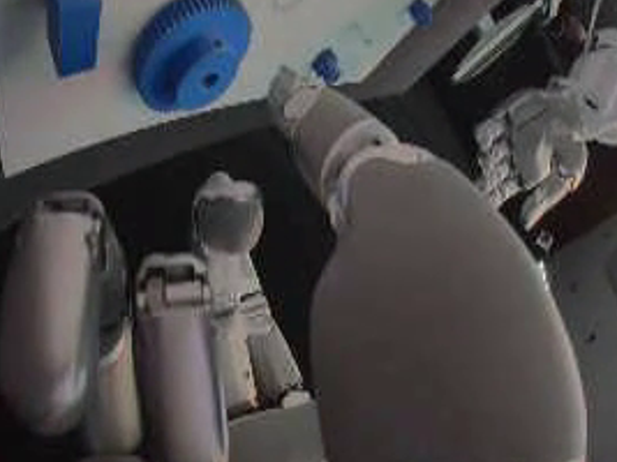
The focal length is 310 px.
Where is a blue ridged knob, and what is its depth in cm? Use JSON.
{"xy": [195, 45], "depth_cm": 12.1}
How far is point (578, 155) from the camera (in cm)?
26.0
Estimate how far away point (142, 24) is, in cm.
11.0
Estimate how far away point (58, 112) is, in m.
0.109
